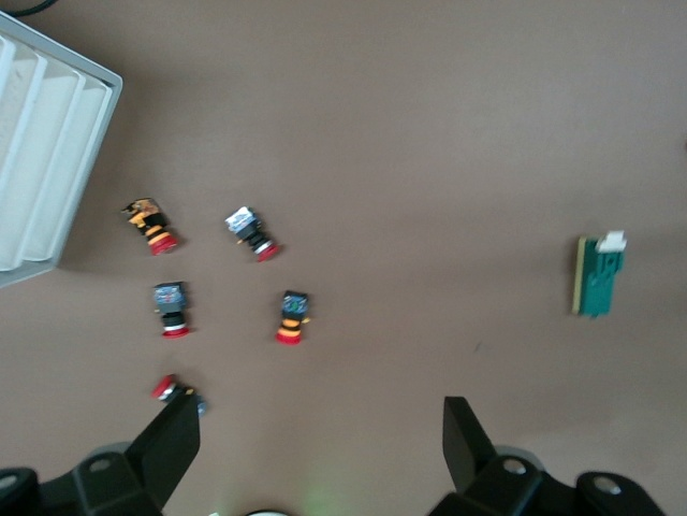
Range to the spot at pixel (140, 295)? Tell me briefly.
About 24.1 in.

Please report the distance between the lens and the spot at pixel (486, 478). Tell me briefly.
Roughly 4.0 in from the viewpoint.

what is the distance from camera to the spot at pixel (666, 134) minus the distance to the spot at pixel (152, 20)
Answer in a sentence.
That's about 3.6 in.

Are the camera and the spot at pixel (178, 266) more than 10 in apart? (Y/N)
Y

